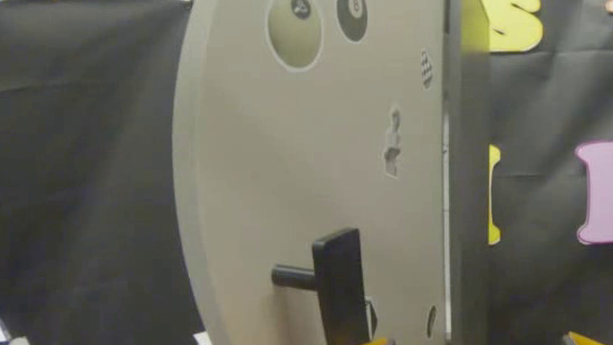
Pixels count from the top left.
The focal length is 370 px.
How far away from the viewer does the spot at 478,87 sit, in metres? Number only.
0.503
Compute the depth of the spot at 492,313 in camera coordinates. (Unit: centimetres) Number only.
84.0
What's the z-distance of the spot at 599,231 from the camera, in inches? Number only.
26.8
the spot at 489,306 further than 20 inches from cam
Yep.
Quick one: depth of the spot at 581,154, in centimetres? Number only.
71.2
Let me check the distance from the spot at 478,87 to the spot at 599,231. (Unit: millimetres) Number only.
587
